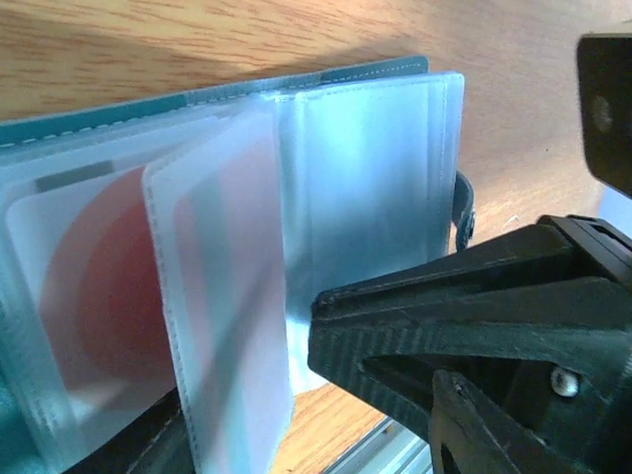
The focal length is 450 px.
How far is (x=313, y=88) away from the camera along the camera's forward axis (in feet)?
0.37

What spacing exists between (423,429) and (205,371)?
0.235ft

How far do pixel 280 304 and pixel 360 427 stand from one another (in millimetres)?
120

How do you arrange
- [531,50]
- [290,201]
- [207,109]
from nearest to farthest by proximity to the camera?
[207,109], [290,201], [531,50]

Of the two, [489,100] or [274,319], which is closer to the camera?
[274,319]

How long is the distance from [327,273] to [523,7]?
0.18 metres

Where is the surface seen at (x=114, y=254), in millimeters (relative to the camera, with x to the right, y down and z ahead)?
(-37, 3, 83)

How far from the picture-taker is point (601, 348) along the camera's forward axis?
0.10 m

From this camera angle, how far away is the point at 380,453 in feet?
0.82

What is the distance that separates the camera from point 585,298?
10.3cm

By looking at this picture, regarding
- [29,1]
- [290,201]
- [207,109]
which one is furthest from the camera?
[290,201]

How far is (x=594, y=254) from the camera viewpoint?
12.2cm

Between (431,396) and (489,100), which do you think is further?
(489,100)

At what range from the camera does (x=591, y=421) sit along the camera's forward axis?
101 millimetres

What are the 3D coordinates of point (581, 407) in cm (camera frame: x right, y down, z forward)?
(6.1, 3.9, 10.1)

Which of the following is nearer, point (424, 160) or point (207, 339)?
point (207, 339)

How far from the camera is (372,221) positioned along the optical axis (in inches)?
5.34

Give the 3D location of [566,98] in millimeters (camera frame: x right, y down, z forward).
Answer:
(182, -101, 321)

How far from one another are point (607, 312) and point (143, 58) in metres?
0.11

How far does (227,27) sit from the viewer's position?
0.331ft

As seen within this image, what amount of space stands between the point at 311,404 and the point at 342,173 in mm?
95

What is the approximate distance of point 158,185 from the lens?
2.55 inches
